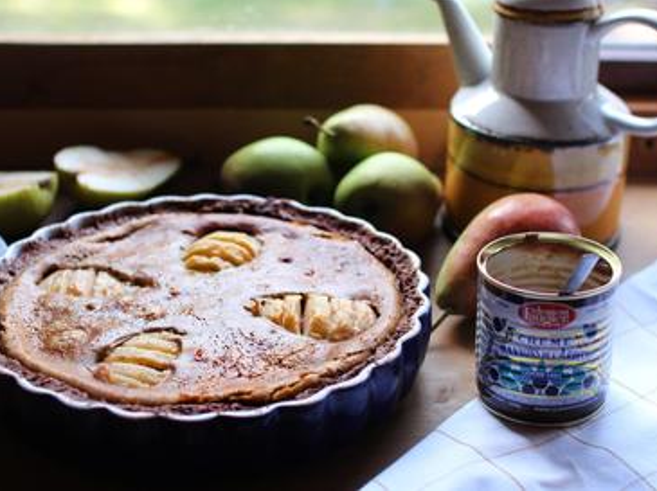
Do you know how wide the metal tin can is?
~3.1 inches
The metal tin can length?
~4.4 inches
